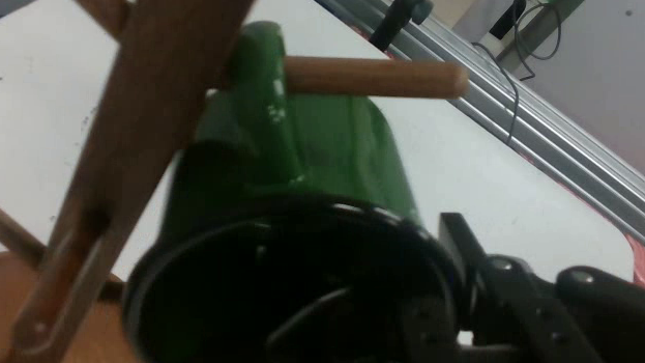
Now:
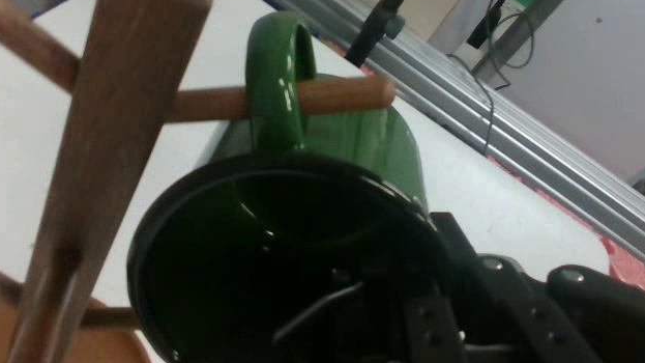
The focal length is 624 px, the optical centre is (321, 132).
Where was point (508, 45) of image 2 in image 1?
[533, 36]
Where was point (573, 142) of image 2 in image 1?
[596, 138]
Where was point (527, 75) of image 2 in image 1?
[553, 67]
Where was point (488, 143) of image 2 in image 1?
[511, 135]
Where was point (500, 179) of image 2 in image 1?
[525, 172]
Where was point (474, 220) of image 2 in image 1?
[499, 212]
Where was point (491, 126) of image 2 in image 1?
[515, 117]
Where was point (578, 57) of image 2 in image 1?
[606, 50]
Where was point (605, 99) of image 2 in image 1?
[632, 94]
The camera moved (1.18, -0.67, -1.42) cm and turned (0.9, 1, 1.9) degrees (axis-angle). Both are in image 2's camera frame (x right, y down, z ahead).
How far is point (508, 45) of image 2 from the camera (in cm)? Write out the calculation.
Same point in image 1: (533, 36)
Lens distortion: small
Corrected for the turn = (533, 36) rotated by (-0.9, -1, -1.9) degrees = (517, 40)
Parallax in x = 517 - 508 = 9 px, too small to triangulate
Depth by eye ≈ 111.5 cm
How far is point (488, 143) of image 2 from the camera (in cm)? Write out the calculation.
Same point in image 1: (511, 135)
Lens distortion: small
Corrected for the turn = (511, 135) rotated by (-0.9, -1, -1.9) degrees = (499, 139)
Parallax in x = 499 - 488 = 11 px
Pixels from centre = 499 - 321 = 178 px
Depth = (focal length · move right - pixels from centre · move ahead) / parallax = (624 · 1.18 - 178 · (-1.42)) / 11 = (736.32 - (-252.76)) / 11 = 989.08 / 11 = 89.9 cm
